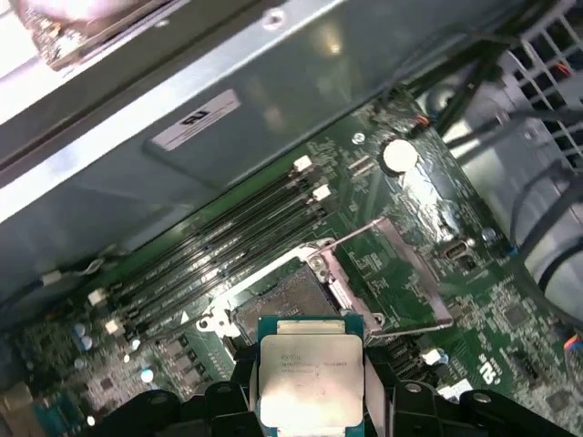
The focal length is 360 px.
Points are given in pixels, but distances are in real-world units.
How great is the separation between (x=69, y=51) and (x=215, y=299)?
8.11 inches

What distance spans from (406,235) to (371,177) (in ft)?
0.14

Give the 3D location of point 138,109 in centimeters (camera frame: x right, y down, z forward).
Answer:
(-3.5, -2.6, 8.2)

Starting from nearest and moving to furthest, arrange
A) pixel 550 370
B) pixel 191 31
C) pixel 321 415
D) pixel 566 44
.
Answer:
pixel 191 31, pixel 321 415, pixel 566 44, pixel 550 370

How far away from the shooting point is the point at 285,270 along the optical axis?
8.96 inches

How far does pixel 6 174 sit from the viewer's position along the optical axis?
0.269ft

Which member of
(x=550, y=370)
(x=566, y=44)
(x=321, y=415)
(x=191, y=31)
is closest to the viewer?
(x=191, y=31)

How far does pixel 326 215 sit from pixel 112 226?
122 mm

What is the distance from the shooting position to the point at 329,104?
0.20 meters

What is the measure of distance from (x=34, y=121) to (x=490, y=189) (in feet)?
0.82

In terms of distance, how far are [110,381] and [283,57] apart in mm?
225

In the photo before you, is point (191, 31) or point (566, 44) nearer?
point (191, 31)

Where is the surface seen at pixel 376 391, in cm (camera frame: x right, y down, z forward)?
(2.9, 5.7, 12.1)

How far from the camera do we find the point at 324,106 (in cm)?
19.3

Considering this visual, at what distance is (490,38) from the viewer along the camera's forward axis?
210 mm

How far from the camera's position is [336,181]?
0.755ft

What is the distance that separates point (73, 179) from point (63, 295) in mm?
184

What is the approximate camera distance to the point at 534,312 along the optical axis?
224 millimetres

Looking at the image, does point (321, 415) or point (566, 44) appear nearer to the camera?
point (321, 415)

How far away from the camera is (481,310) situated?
225 mm

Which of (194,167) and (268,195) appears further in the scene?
(268,195)

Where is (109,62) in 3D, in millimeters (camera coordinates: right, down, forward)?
(-41, -37, 81)

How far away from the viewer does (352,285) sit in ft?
0.75
